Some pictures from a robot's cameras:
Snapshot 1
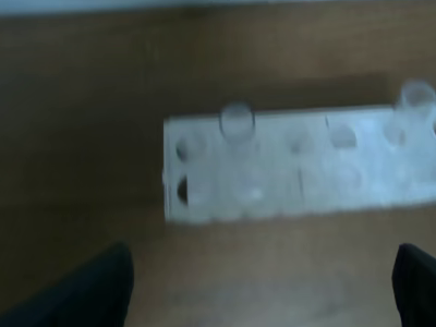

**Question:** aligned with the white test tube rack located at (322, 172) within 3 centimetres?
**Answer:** nope

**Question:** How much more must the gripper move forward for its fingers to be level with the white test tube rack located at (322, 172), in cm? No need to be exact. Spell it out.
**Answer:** ten centimetres

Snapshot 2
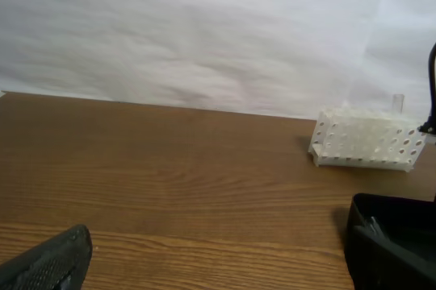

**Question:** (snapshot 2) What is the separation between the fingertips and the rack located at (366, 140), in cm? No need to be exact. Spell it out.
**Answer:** forty-four centimetres

